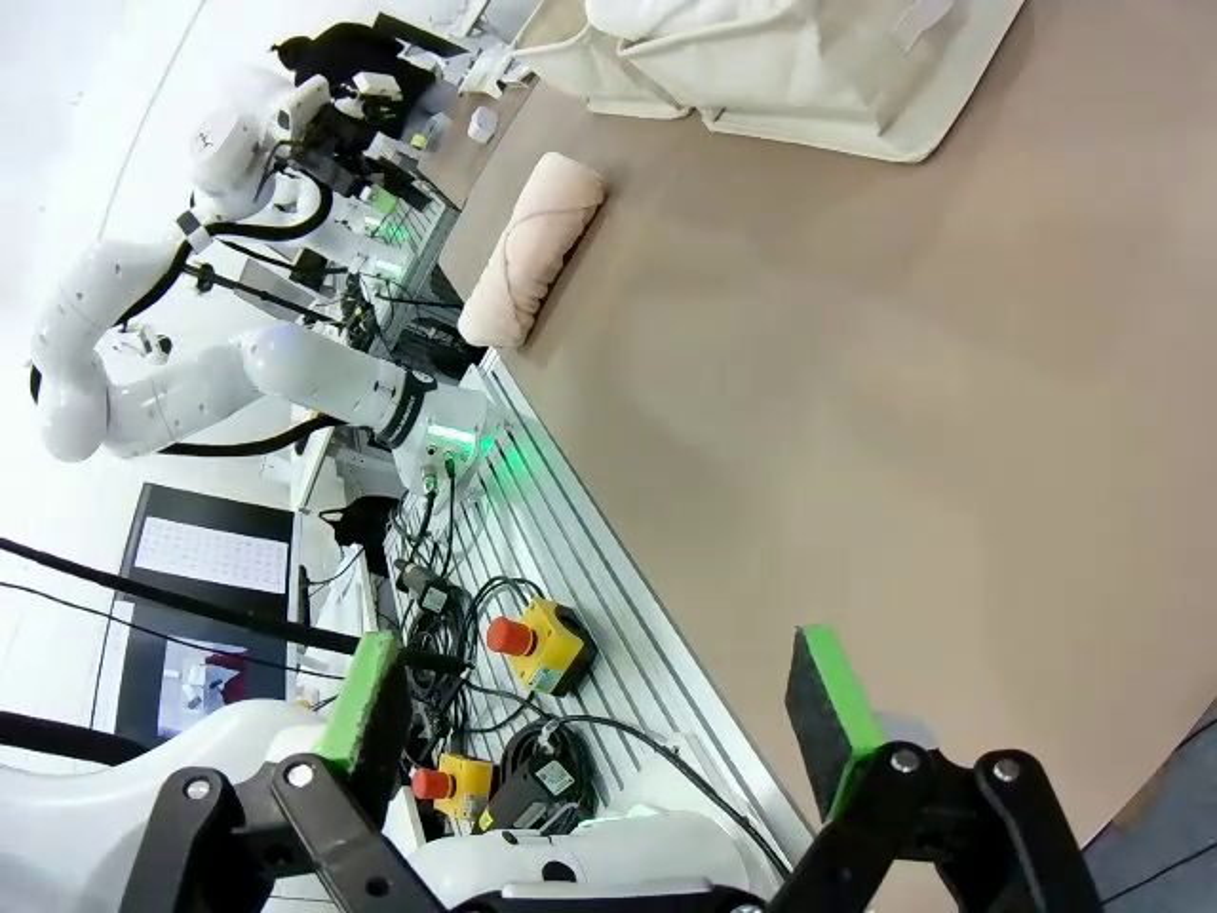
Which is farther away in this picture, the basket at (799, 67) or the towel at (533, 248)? the towel
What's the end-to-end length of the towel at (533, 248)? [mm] approximately 219 mm
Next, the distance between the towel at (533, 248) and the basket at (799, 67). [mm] approximately 380 mm
